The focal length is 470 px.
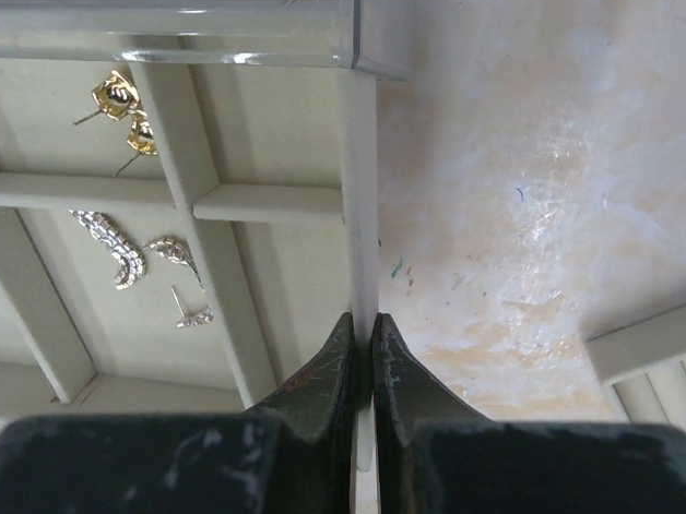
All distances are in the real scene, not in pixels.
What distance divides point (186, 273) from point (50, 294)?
5.3cm

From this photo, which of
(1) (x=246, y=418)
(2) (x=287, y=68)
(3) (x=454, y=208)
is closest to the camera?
(1) (x=246, y=418)

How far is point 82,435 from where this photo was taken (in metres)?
0.034

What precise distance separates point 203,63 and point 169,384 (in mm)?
120

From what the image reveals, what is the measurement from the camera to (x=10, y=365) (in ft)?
0.648

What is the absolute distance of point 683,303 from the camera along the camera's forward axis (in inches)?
7.73

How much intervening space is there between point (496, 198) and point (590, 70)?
0.196 feet

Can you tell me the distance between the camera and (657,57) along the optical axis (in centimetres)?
16.3

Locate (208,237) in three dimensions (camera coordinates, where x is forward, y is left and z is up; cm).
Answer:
(13.4, 3.7, 0.5)

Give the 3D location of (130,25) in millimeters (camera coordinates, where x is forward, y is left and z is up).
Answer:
(99, 43, 47)

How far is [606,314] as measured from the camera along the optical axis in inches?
8.13

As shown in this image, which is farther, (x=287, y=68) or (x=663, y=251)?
(x=663, y=251)

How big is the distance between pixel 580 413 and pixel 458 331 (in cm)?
7.8

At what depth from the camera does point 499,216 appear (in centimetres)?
20.1

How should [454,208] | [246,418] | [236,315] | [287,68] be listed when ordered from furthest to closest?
[454,208], [236,315], [287,68], [246,418]

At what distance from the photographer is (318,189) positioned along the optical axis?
12.7 centimetres

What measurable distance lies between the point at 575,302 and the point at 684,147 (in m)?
0.078

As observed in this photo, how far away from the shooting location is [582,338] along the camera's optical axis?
0.703ft

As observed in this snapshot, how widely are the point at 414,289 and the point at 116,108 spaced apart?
0.476 feet

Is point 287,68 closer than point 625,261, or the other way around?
point 287,68

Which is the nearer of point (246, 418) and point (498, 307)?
point (246, 418)

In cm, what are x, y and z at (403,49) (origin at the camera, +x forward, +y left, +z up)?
(16.7, -2.2, 7.4)

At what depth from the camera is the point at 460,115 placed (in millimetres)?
188
